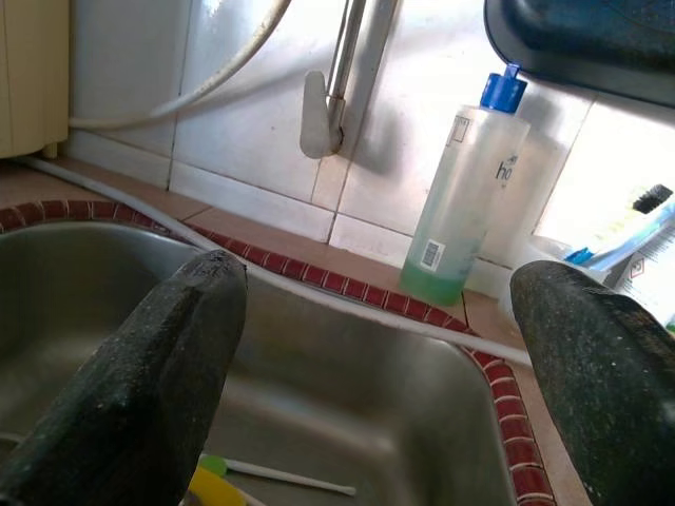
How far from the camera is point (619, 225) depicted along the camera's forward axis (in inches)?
12.39

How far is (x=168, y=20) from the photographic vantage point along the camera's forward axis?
421 millimetres

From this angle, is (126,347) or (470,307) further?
(470,307)

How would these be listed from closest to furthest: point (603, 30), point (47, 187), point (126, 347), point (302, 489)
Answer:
point (126, 347) < point (603, 30) < point (302, 489) < point (47, 187)

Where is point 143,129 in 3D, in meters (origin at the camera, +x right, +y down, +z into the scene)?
(-0.208, -0.127, 0.456)

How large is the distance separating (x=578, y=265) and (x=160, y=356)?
14.04 inches

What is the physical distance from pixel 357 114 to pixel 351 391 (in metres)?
0.266

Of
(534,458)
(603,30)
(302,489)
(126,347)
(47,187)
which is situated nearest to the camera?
(126,347)

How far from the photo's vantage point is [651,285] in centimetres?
34.8

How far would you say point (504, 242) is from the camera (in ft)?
1.391

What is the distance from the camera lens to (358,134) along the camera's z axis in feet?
1.366

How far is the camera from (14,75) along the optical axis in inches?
14.38

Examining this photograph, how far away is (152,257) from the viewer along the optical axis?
39.2 cm

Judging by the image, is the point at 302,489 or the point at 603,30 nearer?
the point at 603,30

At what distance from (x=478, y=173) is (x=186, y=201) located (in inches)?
11.90

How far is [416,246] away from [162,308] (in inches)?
13.30

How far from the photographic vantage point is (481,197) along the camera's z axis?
0.353m

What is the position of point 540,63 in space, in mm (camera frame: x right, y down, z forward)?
(171, -150, 344)

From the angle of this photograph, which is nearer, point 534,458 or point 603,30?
point 534,458

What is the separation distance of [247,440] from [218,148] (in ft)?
0.961

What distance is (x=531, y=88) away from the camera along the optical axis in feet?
1.238

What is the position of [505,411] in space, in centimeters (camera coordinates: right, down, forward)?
(11.6, 11.3, 28.1)

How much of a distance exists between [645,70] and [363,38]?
8.90 inches
